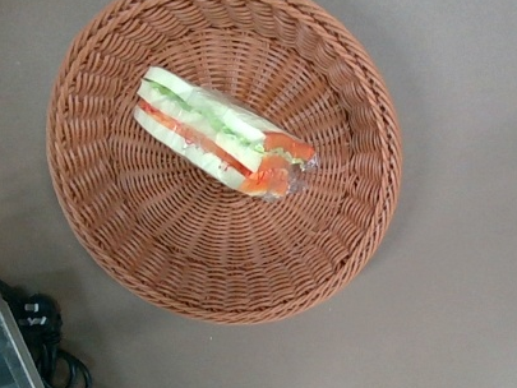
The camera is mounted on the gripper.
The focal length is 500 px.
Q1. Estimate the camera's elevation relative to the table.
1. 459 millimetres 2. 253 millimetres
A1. 1

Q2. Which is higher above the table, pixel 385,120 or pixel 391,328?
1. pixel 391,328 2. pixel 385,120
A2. 2

